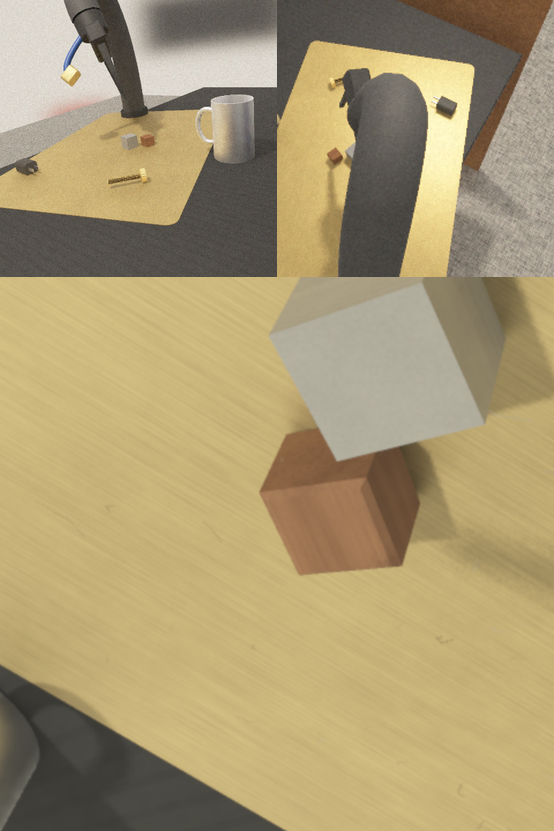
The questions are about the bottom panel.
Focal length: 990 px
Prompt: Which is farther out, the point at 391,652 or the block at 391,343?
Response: point at 391,652

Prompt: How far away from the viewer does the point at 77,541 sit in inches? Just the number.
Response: 10.3

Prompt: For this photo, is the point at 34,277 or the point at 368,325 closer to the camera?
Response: point at 368,325

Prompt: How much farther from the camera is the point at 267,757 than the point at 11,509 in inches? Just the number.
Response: 1.7

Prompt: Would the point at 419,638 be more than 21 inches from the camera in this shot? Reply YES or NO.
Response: NO.

